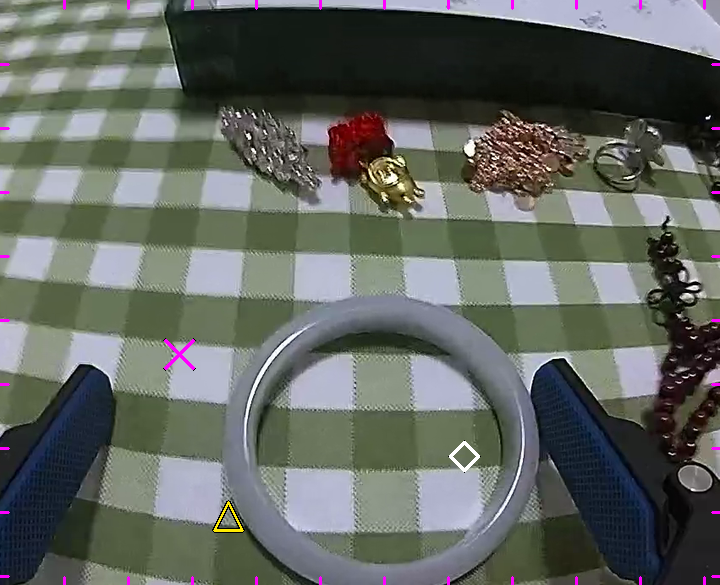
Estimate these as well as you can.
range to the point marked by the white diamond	4.5 inches
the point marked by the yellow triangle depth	4.1 inches
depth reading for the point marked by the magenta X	4.8 inches
